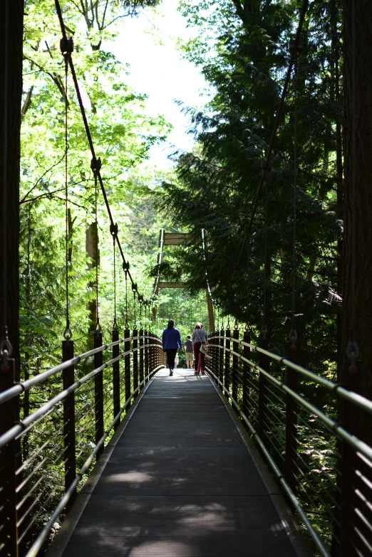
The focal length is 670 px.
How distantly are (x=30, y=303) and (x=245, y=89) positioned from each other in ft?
16.3

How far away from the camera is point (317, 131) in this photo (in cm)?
939

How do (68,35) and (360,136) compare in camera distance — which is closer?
(360,136)

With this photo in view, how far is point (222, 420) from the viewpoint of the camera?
6512 millimetres

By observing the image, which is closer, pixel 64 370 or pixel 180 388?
pixel 64 370

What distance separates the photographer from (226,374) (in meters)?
8.85

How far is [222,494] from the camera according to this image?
390cm

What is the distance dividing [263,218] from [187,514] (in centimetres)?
864

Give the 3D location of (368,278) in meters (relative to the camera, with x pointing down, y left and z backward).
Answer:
(0.00, -1.04, -3.86)

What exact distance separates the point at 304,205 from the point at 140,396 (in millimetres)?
3387

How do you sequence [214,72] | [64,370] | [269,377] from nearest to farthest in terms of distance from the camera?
[64,370], [269,377], [214,72]

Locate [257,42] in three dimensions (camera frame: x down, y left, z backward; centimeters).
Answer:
(-387, -117, -1102)

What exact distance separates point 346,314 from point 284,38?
326 inches

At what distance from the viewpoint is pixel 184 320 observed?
4262 cm

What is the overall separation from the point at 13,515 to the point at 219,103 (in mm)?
11634

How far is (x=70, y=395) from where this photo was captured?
12.4 ft

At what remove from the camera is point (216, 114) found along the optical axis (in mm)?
11641

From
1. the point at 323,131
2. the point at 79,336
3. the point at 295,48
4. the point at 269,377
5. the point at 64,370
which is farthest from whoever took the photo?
the point at 79,336

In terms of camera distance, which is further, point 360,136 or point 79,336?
point 79,336

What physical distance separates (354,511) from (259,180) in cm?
819

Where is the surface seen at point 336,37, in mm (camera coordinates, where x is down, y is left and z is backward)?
(-3332, -2069, -9305)

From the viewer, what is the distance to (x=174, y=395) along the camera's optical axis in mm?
8820

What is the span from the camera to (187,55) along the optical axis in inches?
709
